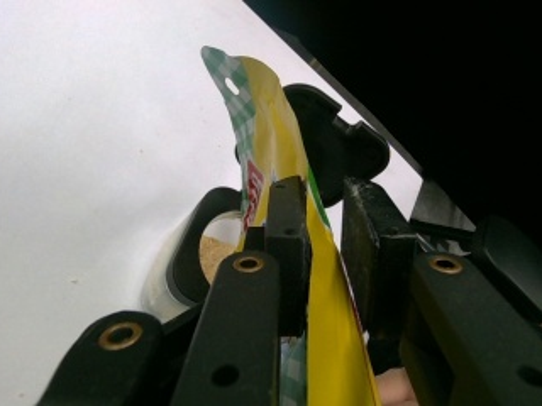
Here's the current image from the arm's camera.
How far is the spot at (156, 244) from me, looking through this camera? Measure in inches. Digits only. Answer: 10.9
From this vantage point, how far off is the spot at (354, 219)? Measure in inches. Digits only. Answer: 3.7
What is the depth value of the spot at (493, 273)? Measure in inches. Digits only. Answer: 14.5
